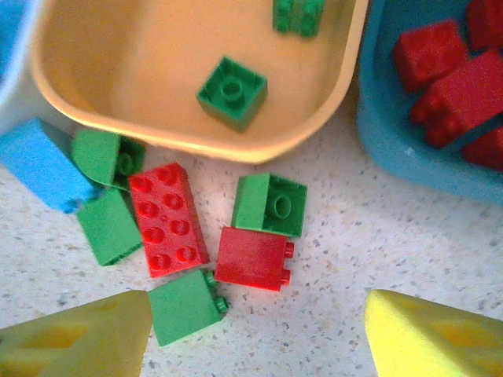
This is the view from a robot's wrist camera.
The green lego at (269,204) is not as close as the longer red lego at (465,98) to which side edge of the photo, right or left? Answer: right
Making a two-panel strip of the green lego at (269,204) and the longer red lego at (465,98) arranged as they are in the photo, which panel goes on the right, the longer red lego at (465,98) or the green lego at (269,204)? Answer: the longer red lego
